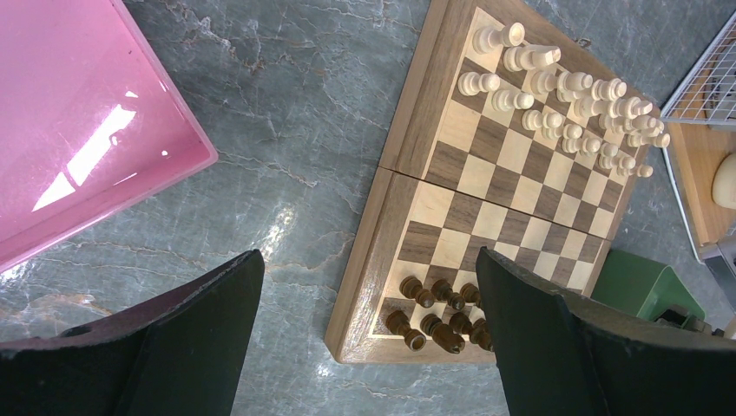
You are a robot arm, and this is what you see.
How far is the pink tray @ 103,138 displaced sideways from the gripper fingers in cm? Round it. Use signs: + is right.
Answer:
-14
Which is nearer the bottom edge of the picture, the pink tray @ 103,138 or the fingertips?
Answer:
the fingertips
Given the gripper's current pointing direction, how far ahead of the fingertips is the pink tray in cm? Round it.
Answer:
7
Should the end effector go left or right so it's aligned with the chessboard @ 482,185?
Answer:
right
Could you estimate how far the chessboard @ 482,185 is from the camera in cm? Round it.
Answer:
29
